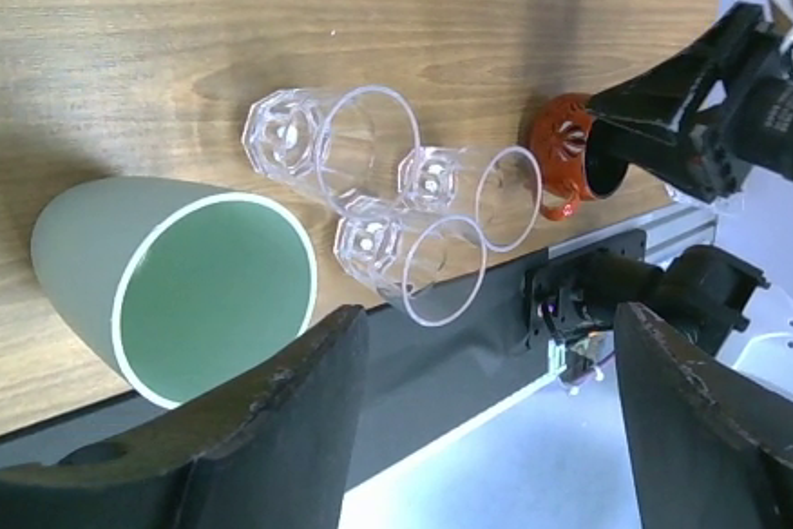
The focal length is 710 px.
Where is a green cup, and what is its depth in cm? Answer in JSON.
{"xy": [187, 279], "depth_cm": 30.7}
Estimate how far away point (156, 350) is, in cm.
26.7
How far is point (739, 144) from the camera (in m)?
0.440
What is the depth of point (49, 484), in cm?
4.4
